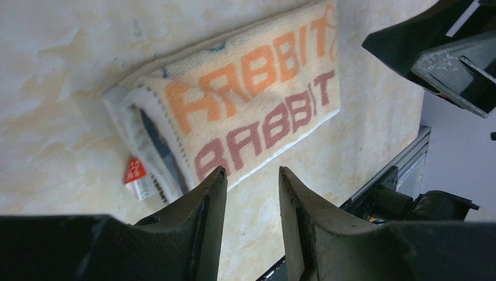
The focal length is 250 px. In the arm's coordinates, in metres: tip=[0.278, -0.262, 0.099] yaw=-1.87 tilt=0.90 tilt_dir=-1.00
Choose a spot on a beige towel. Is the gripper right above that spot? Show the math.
Beige towel: pixel (236, 98)
Spot straight below the gripper: (200, 151)
Offset right in the picture ≈ 0.038 m
Offset up in the picture ≈ 0.040 m
Picture right, in the arm's axes = (cos(yaw), sin(yaw)) = (cos(-1.87), sin(-1.87)) = (-0.295, -0.956)
Picture up, in the arm's axes = (-sin(yaw), cos(yaw)) = (0.956, -0.295)
Move = offset right × picture right + offset up × picture up = 0.038 × (-0.295, -0.956) + 0.040 × (0.956, -0.295) = (0.027, -0.048) m
New position = tip + move = (0.278, -0.262) + (0.027, -0.048) = (0.305, -0.310) m
Distance to move = √(0.027² + (-0.048)²) = 0.055 m
Lined up (within 0.02 m)? 0.055 ≥ 0.02, so no
